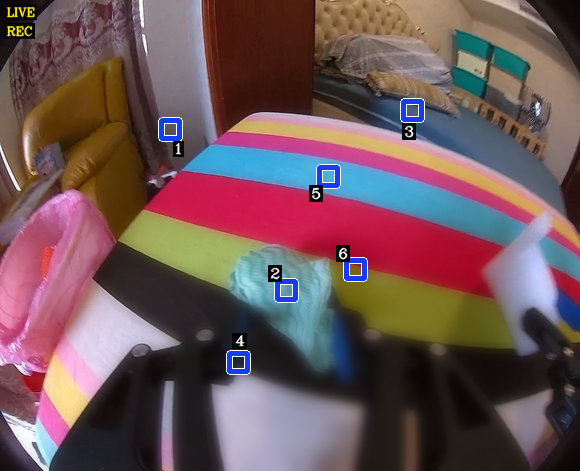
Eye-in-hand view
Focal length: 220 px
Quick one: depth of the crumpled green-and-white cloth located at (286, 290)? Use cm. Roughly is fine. The camera is 10 cm from the crumpled green-and-white cloth located at (286, 290).
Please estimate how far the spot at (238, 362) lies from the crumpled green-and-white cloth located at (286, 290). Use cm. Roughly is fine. Estimated: 4 cm.
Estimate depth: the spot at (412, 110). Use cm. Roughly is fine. Somewhere near 86 cm.
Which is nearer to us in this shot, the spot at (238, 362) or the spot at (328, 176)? The spot at (238, 362), it seems.
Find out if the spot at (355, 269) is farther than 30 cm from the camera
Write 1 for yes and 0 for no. 0
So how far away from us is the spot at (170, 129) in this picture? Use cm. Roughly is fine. About 111 cm from the camera.
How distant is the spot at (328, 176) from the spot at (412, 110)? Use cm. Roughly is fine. Approximately 105 cm.
